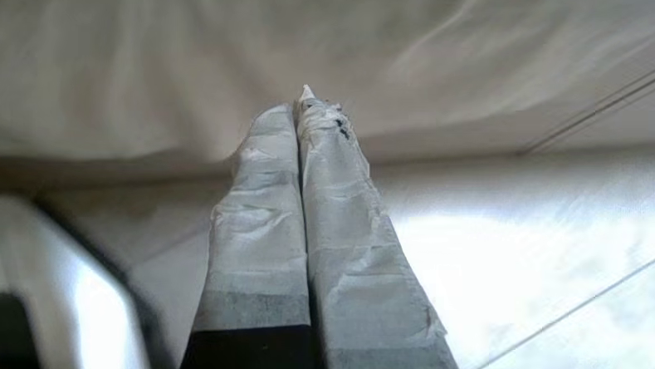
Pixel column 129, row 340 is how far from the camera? 19.0 inches.
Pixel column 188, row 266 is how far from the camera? 28.5 inches.
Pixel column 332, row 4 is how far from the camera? 11.0 inches.
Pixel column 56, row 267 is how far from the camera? 18.6 inches.
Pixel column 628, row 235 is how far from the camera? 29.6 inches.
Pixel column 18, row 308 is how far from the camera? 17.9 inches.
